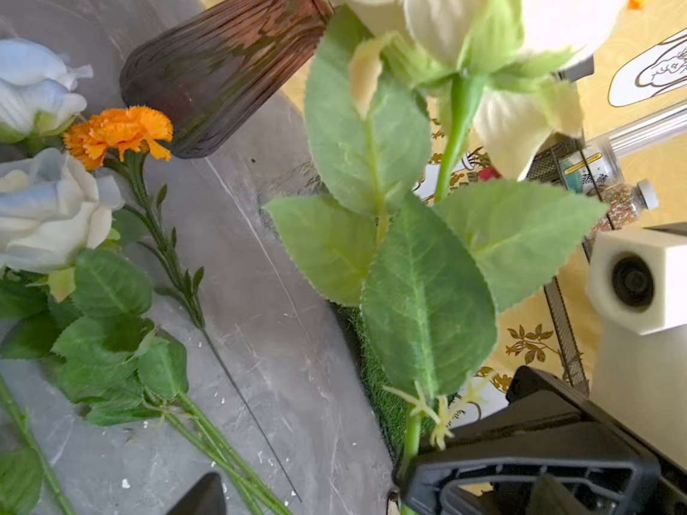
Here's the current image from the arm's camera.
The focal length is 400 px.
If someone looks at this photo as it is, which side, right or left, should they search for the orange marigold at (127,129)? Left.
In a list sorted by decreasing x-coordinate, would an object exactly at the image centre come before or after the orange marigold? Before.
